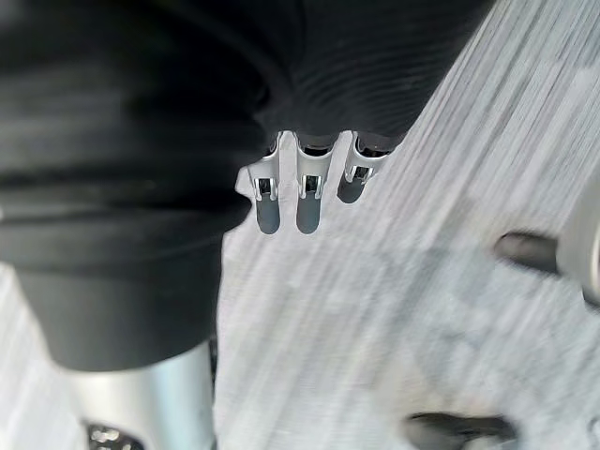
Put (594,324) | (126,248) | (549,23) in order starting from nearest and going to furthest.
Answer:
(126,248) → (594,324) → (549,23)

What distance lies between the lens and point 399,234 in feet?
1.79

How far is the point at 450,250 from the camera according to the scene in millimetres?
510

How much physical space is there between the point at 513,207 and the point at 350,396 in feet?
1.47

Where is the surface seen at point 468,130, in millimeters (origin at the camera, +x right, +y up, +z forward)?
(325, 190, 526)

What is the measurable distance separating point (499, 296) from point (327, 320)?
0.990ft

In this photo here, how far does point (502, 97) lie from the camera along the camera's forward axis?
0.51m

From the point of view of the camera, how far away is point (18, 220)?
1.60 inches

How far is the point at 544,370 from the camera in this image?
1.443 feet

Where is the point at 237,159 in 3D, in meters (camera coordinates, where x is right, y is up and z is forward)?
(-0.010, 0.014, 0.052)

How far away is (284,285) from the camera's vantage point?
628 millimetres

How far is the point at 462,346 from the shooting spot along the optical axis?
48.5cm

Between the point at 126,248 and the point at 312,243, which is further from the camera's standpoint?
the point at 312,243

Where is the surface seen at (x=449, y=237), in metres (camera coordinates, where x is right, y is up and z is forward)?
(0.283, -0.007, 0.513)

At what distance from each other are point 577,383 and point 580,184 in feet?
1.03

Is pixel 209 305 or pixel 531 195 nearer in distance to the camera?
pixel 209 305

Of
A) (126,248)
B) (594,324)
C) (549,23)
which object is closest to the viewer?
(126,248)

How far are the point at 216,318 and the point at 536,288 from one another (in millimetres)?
574

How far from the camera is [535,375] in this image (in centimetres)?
44.3

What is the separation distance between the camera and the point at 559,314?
443 mm

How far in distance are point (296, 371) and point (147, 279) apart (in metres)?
0.61

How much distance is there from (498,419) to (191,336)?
0.60 meters

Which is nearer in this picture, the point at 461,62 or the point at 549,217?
the point at 549,217
